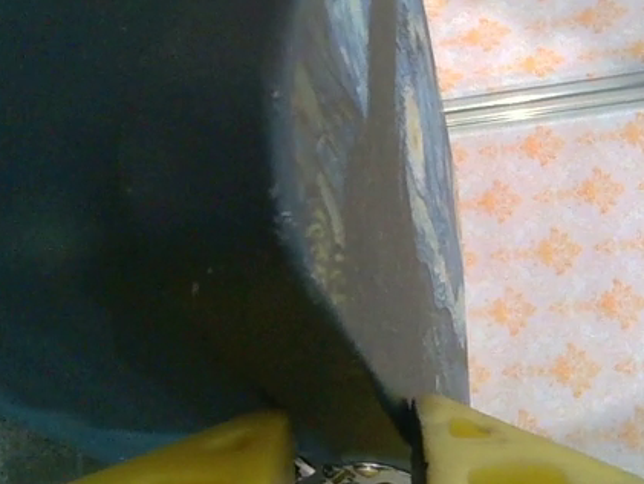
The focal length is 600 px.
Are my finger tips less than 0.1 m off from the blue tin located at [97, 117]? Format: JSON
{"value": true}

